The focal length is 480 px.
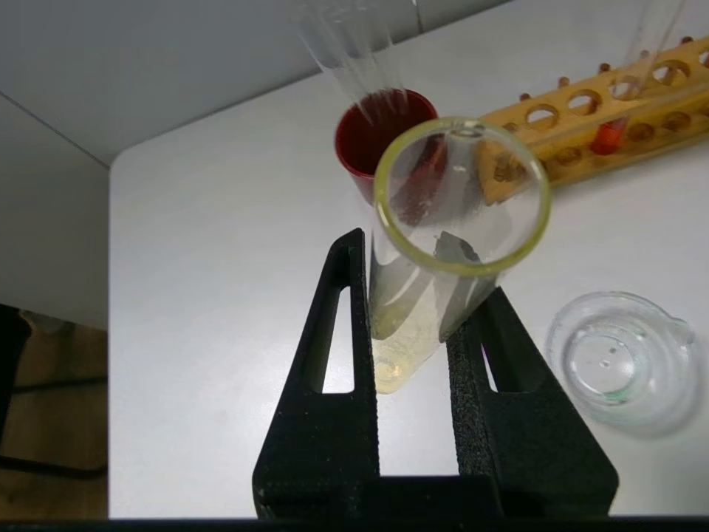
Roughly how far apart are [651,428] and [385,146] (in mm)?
292

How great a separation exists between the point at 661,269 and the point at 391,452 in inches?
9.89

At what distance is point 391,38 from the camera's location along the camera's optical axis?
19.86 inches

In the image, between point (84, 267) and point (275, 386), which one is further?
point (84, 267)

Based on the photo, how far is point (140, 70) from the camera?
482mm

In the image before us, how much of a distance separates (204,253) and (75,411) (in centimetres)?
127.7

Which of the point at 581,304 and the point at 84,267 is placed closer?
the point at 581,304

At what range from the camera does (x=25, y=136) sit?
527mm

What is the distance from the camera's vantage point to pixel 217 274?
47.3cm

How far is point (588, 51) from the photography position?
435mm

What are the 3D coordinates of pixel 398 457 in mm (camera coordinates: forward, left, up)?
(370, -34, -148)

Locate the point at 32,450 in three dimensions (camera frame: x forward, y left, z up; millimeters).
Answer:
(1457, 977, -560)

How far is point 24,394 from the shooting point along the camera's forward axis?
1530mm

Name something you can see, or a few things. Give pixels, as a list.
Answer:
- tube [412,325]

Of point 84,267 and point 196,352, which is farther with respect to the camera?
point 84,267

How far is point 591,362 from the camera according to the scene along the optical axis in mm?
350

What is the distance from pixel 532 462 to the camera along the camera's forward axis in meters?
0.07

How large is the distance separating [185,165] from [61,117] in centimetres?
13.8
